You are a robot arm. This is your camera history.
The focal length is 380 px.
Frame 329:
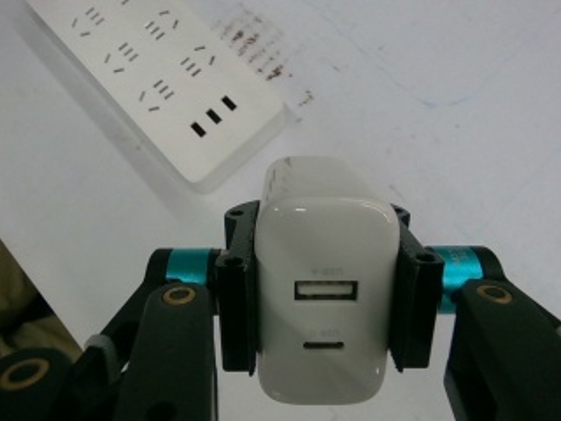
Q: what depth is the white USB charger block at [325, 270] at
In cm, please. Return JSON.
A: {"result_cm": 7.9}
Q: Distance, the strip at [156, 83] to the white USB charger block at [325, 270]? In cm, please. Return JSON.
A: {"result_cm": 23.6}
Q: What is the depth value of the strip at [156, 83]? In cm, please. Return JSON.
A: {"result_cm": 26.8}
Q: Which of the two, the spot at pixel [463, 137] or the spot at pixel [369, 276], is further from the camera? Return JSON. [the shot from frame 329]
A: {"result": "spot at pixel [463, 137]"}
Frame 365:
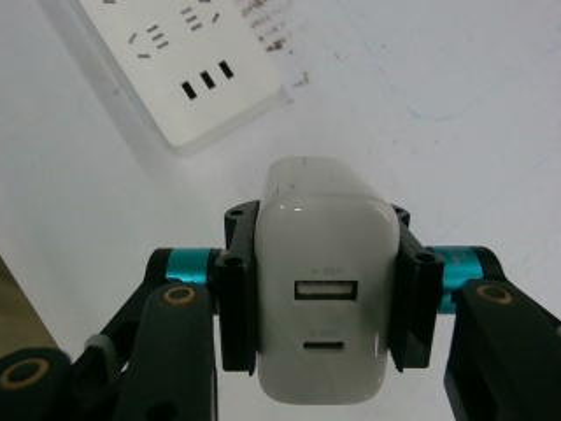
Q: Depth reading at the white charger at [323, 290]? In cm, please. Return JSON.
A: {"result_cm": 8.2}
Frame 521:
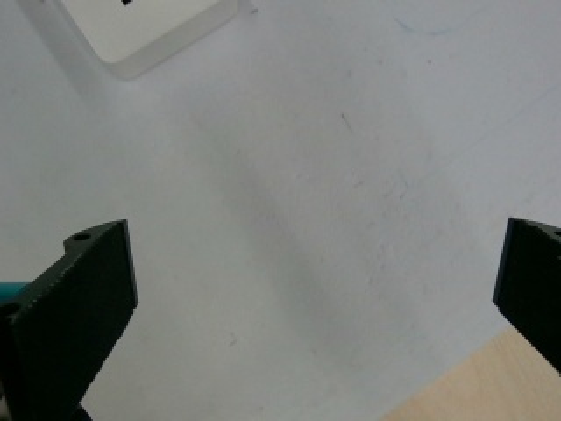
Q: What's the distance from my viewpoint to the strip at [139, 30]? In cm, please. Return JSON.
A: {"result_cm": 20.0}
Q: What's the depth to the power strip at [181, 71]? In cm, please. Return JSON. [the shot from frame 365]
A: {"result_cm": 24.5}
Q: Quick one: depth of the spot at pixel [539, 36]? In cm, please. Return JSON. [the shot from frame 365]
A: {"result_cm": 31.8}
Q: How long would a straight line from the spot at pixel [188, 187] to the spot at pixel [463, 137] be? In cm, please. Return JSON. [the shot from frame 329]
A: {"result_cm": 20.6}
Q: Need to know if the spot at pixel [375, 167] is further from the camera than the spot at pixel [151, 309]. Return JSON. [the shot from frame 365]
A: {"result": true}
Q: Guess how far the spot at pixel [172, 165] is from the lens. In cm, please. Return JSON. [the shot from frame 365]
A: {"result_cm": 26.7}
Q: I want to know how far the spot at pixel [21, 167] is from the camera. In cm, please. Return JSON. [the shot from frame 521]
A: {"result_cm": 22.2}
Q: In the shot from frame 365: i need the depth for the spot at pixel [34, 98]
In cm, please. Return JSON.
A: {"result_cm": 25.7}
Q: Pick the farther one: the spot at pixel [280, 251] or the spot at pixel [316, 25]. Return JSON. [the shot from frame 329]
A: {"result": "spot at pixel [316, 25]"}
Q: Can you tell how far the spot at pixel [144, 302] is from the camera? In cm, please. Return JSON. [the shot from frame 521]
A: {"result_cm": 23.4}
